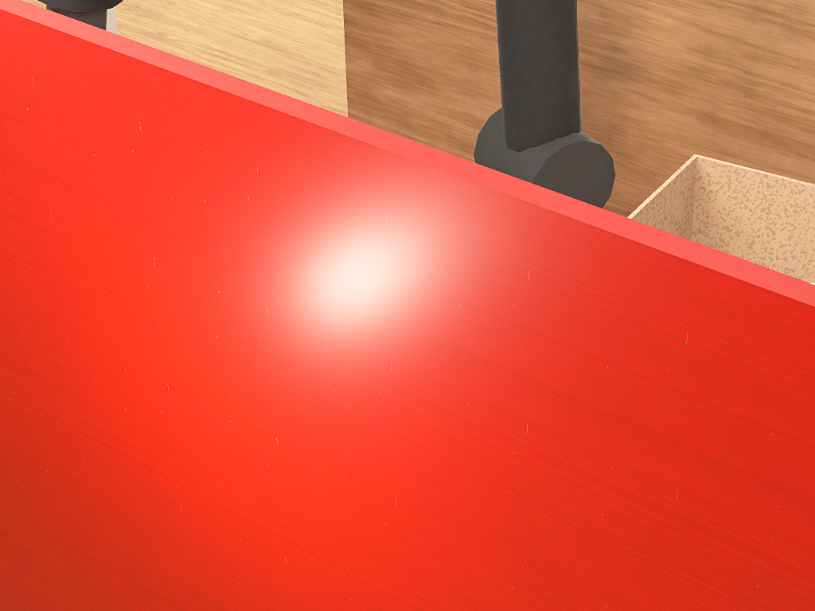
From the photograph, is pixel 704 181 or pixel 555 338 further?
pixel 704 181

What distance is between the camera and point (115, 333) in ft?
5.004

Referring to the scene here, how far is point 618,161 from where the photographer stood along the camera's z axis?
2510 millimetres

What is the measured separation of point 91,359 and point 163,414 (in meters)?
0.081

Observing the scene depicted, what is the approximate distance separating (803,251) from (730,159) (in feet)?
1.724

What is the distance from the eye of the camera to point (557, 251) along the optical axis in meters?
1.176

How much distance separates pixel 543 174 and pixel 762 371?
2.835 ft

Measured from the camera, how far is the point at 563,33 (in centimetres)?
190.7

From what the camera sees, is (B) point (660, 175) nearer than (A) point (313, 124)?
No

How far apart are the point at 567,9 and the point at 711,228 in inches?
10.15

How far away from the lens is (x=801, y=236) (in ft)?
6.157

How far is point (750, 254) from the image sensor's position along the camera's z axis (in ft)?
6.293

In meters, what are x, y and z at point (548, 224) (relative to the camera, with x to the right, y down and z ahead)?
(0.084, -0.048, 1.171)

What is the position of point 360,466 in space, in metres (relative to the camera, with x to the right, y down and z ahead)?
(-0.033, 0.115, 1.394)

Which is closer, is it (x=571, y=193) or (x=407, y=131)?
(x=571, y=193)

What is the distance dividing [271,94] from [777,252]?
0.749 meters

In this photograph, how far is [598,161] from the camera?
1984mm

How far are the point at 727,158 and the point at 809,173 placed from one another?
0.367ft

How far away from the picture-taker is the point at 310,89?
178.51 inches

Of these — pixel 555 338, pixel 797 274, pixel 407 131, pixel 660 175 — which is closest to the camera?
pixel 555 338

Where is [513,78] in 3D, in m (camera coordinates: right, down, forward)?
(0.105, -0.225, 1.937)

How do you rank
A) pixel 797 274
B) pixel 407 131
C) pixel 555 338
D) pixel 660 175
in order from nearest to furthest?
1. pixel 555 338
2. pixel 797 274
3. pixel 660 175
4. pixel 407 131

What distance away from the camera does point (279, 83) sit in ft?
14.971
